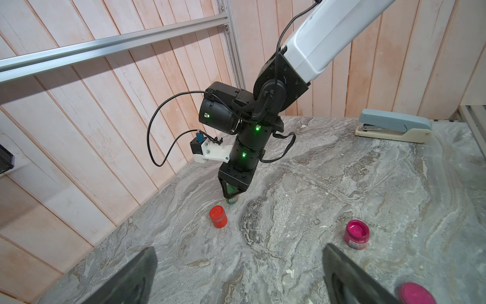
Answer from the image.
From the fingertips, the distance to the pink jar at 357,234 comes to two hundred seventy-six millimetres.
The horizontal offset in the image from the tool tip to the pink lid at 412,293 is two hundred twenty-four millimetres right.
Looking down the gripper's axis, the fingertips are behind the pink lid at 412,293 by fifty-seven millimetres.
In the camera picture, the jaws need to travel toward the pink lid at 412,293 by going down.
